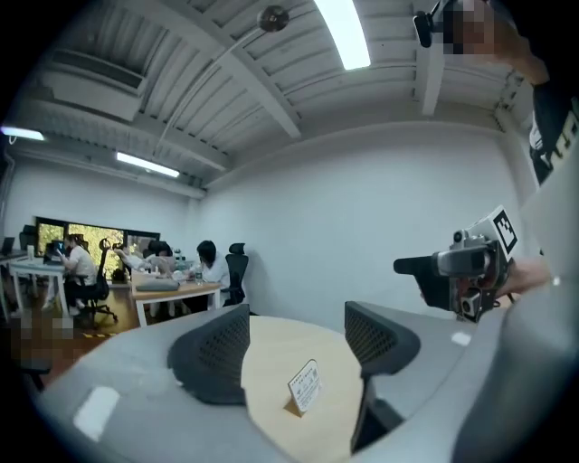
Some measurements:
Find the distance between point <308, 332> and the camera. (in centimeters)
56.7 centimeters
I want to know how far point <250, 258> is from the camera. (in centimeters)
199.1 centimeters
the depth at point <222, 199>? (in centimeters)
254.8 centimeters
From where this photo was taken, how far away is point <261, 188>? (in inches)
79.2 inches
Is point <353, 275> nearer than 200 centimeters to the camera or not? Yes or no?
Yes
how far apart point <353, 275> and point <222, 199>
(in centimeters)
267.2 centimeters
